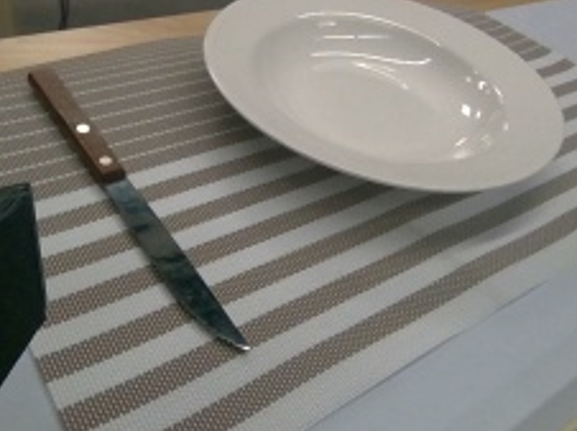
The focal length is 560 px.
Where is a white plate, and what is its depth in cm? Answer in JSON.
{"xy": [361, 75], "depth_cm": 37.3}
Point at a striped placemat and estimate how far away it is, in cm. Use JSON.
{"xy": [356, 266], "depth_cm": 26.0}
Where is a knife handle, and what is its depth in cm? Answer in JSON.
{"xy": [98, 159], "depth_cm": 27.4}
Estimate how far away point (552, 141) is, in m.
0.300
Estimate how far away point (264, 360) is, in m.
0.217
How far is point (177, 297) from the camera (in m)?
0.231
